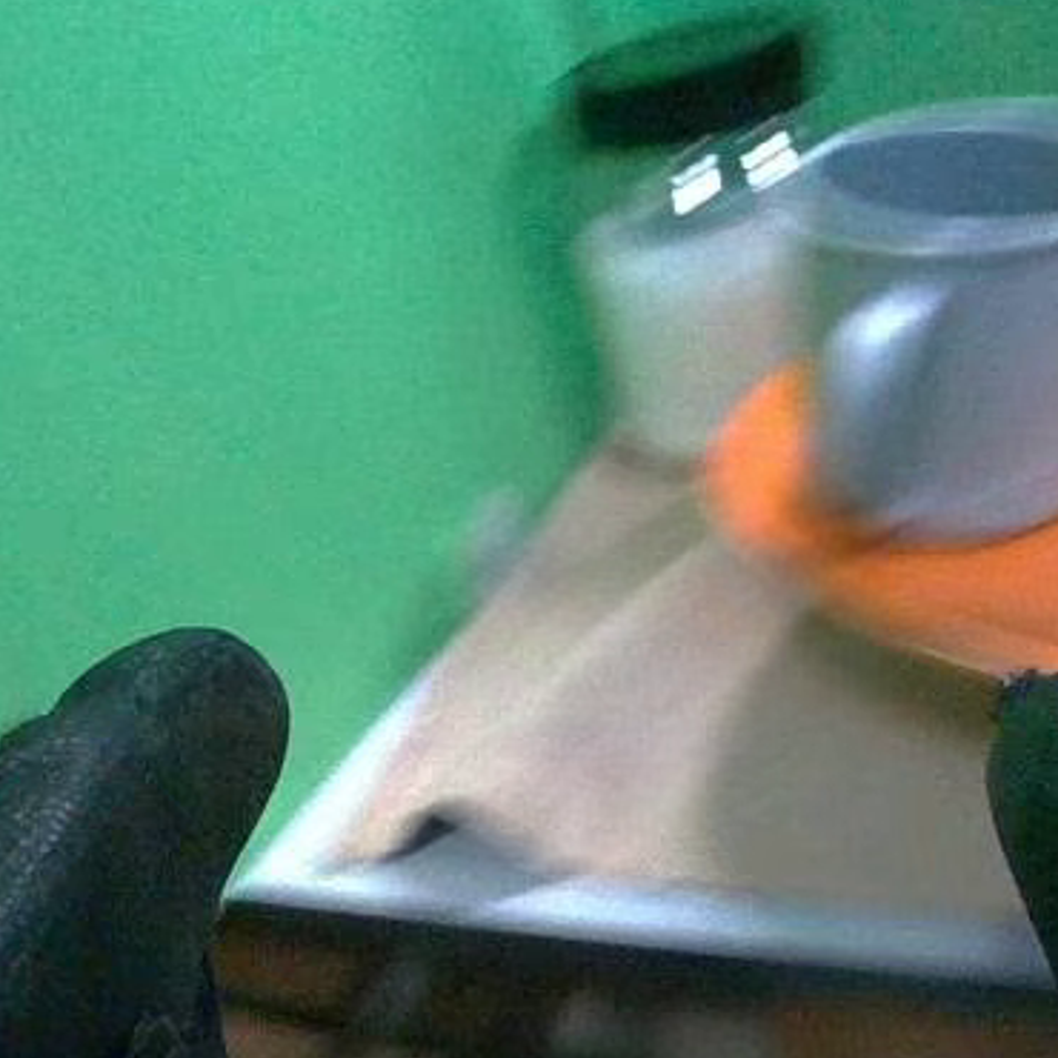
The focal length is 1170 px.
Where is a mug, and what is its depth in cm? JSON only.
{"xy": [945, 393], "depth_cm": 25.0}
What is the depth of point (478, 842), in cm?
32.7
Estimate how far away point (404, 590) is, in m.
0.381
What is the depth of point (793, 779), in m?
0.315
